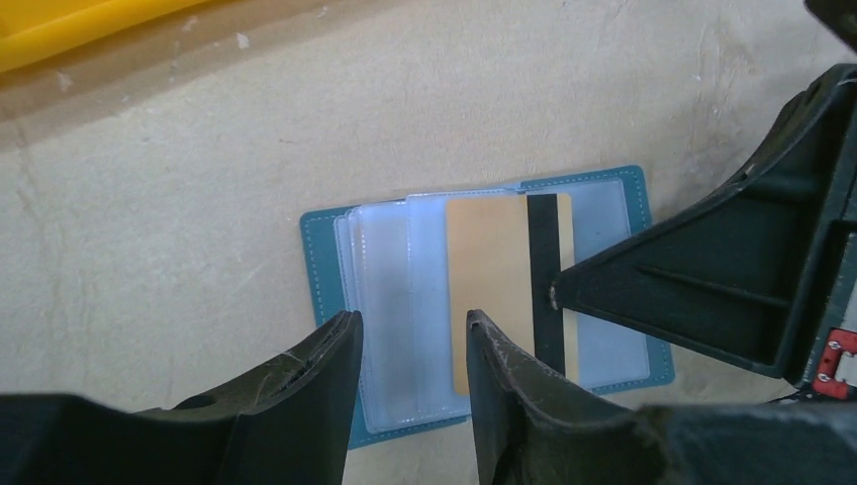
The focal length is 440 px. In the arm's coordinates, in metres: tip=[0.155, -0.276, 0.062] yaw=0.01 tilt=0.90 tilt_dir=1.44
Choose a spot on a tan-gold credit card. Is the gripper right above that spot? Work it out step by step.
Tan-gold credit card: pixel (487, 288)
Going straight down, the gripper lands at: (400, 309)
Gap right in the image ≈ 0.037 m
Gap up in the image ≈ 0.010 m
Image right, in the arm's axes = (cos(yaw), sin(yaw)) = (cos(0.01), sin(0.01)) = (1.000, 0.010)
Image up, in the arm's axes = (-sin(yaw), cos(yaw)) = (-0.010, 1.000)
Move = gap right × image right + gap up × image up = 0.037 × (1.000, 0.010) + 0.010 × (-0.010, 1.000) = (0.037, 0.010) m
Goal = tip + move = (0.155, -0.276) + (0.037, 0.010) = (0.192, -0.266) m
Length of the move = √(0.037² + 0.010²) = 0.038 m
Lined up (within 0.02 m)? 0.038 ≥ 0.02, so no
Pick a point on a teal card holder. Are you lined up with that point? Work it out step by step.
Teal card holder: pixel (321, 263)
Going straight down, the gripper lands at: (400, 309)
Gap right in the image ≈ -0.034 m
Gap up in the image ≈ 0.020 m
Image right, in the arm's axes = (cos(yaw), sin(yaw)) = (cos(0.01), sin(0.01)) = (1.000, 0.010)
Image up, in the arm's axes = (-sin(yaw), cos(yaw)) = (-0.010, 1.000)
Move = gap right × image right + gap up × image up = -0.034 × (1.000, 0.010) + 0.020 × (-0.010, 1.000) = (-0.034, 0.020) m
Goal = tip + move = (0.155, -0.276) + (-0.034, 0.020) = (0.121, -0.256) m
Length of the move = √((-0.034)² + 0.020²) = 0.039 m
Lined up (within 0.02 m)? 0.039 ≥ 0.02, so no
